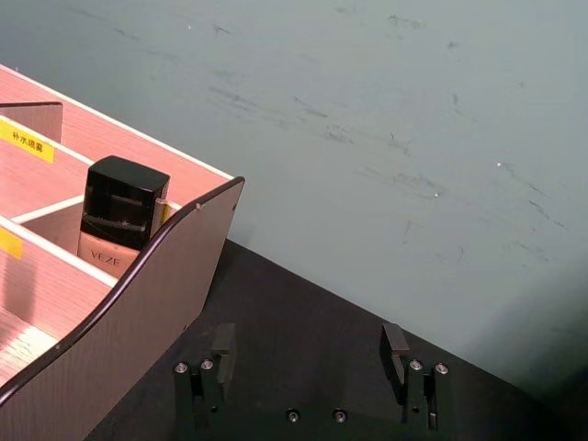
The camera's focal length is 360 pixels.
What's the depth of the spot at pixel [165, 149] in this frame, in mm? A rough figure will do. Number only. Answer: 274
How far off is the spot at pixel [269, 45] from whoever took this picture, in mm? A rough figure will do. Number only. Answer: 371
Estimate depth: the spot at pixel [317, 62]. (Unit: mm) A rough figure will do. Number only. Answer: 363
